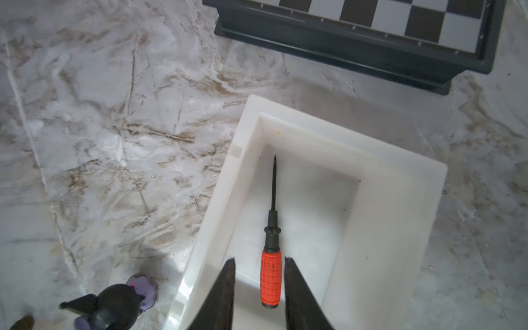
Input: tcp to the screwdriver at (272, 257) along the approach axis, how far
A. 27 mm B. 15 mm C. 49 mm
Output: C
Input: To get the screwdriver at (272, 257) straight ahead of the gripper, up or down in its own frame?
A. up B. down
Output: B
